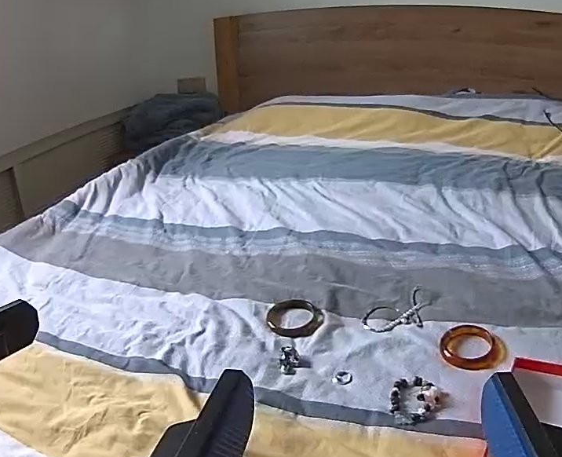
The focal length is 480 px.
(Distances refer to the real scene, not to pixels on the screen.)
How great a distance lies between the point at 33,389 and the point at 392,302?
0.530 metres

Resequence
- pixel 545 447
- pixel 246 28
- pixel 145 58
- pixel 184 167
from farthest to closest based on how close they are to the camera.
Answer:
1. pixel 145 58
2. pixel 246 28
3. pixel 184 167
4. pixel 545 447

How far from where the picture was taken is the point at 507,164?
4.217 feet

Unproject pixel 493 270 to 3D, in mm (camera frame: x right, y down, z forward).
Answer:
(344, 67, 732)

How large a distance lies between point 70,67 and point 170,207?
118.8 centimetres

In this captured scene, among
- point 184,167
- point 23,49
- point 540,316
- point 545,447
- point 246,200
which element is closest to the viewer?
point 545,447

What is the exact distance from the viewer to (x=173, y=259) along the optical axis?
903 mm

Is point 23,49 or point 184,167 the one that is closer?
point 184,167

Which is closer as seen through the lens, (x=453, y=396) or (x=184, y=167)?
(x=453, y=396)

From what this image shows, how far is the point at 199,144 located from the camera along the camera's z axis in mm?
1709

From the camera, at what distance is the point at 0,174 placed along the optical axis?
164.4 centimetres

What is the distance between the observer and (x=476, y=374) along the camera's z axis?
0.522 meters

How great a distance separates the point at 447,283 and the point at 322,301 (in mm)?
198

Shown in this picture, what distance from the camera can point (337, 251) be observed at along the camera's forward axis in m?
0.855

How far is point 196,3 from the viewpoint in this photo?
216.4cm

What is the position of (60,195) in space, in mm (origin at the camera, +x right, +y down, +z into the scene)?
(-959, -147, 1935)

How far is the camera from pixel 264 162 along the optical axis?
145.5 centimetres

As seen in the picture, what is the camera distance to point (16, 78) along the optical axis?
163.3 cm

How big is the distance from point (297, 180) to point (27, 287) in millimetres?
728

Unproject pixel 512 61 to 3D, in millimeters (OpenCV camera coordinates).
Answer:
(904, -690, 1705)

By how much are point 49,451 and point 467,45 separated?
191.4 cm

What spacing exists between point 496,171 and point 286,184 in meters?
0.574

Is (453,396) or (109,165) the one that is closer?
(453,396)
